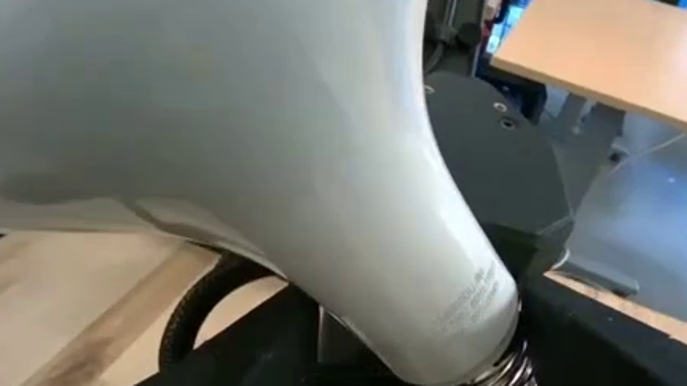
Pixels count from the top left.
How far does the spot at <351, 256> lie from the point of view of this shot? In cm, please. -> 8.3 cm
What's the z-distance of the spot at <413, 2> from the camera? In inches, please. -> 2.9 in
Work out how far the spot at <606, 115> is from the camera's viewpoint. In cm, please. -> 163.1 cm
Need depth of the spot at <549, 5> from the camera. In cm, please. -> 215.4 cm
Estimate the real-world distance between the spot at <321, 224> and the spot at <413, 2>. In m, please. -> 0.035 m
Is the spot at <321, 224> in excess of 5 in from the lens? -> no
